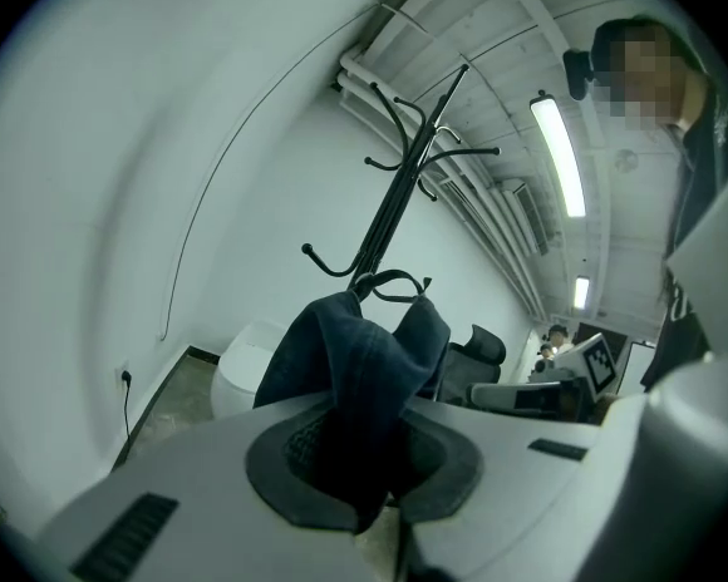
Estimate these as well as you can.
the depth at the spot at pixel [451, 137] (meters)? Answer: 1.384 meters or so.
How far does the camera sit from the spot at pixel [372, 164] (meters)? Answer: 0.488 meters or so.
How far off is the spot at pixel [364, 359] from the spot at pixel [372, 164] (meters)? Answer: 0.564 meters
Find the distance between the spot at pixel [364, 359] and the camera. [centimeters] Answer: Looks like 8.9 centimeters.
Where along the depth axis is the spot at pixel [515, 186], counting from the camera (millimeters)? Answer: About 1573 millimeters from the camera.
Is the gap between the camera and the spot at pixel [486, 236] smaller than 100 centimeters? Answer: No
